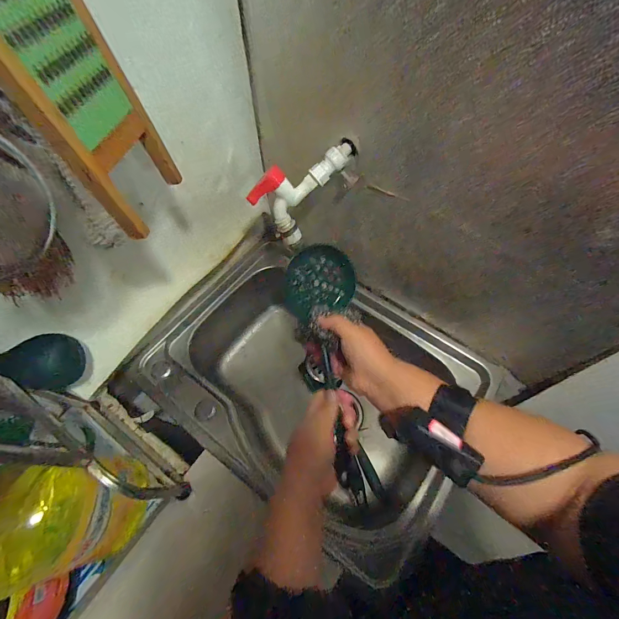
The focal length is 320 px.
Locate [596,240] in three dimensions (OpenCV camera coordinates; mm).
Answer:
(294, -71, 330)

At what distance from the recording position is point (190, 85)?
16.68 inches

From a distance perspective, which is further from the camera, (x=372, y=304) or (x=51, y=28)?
(x=372, y=304)

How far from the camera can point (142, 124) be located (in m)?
0.29

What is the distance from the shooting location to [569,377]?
0.48m

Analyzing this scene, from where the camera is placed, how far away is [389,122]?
14.44 inches

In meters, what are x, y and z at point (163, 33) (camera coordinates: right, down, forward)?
(-0.171, -0.324, 0.378)

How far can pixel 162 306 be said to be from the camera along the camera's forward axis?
568 mm

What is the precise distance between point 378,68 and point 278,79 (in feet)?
0.48

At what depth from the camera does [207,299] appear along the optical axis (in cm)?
63.5

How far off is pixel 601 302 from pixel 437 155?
0.842 feet

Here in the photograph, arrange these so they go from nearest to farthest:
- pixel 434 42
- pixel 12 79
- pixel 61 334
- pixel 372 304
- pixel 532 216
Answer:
pixel 12 79 → pixel 434 42 → pixel 532 216 → pixel 61 334 → pixel 372 304

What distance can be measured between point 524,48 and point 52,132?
1.167ft

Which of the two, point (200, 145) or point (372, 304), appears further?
point (372, 304)

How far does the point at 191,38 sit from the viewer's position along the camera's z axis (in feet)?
1.28

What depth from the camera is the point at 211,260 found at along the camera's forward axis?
23.65 inches

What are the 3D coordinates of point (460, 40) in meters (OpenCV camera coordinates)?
(0.128, -0.229, 0.274)

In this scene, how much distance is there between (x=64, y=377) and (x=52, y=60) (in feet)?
1.23

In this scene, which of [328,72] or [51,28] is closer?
[51,28]

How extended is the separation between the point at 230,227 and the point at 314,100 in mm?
266

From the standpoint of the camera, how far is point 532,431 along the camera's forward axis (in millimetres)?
296

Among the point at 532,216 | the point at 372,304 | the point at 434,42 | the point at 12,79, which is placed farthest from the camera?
the point at 372,304

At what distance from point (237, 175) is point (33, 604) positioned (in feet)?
1.94
